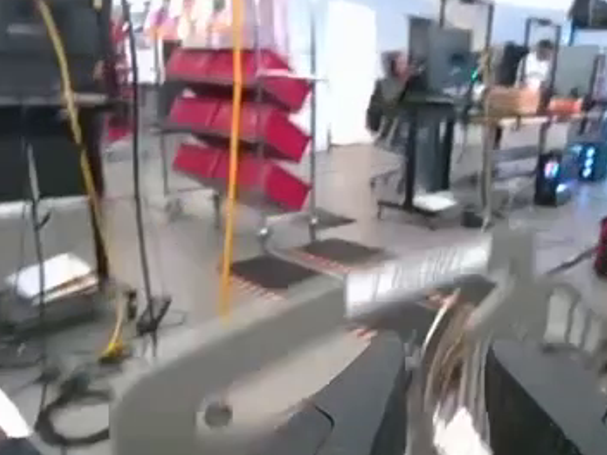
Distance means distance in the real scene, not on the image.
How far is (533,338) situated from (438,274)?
11.1 cm

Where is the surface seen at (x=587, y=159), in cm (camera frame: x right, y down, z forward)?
(257.0, -63.1, 475.4)

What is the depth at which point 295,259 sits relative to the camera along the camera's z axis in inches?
130.52

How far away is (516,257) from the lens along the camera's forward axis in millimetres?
294

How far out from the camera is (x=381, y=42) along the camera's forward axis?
5.099 meters

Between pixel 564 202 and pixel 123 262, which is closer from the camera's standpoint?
pixel 123 262

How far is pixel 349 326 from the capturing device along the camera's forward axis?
0.675ft

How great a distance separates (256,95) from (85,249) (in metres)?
1.265

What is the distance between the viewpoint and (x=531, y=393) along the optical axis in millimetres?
73

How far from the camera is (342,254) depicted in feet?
11.164

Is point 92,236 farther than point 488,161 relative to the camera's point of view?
No

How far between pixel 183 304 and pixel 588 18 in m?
4.226

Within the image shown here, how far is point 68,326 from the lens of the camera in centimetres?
253.8

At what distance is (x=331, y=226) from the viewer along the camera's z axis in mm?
3922

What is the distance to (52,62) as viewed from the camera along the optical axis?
2252mm

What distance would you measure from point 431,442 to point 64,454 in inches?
70.24

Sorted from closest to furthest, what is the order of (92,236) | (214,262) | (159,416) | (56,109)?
(159,416) → (56,109) → (92,236) → (214,262)

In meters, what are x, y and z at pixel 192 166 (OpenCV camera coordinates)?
(-0.720, -0.405, 3.968)

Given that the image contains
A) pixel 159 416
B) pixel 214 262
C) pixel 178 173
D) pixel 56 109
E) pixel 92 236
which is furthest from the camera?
pixel 178 173

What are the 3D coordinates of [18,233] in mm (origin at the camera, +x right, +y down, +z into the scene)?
(-1380, 37, 3031)

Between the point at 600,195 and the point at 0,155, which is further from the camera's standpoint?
the point at 600,195

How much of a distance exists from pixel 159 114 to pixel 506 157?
2714mm

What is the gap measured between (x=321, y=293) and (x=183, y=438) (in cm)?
6.4
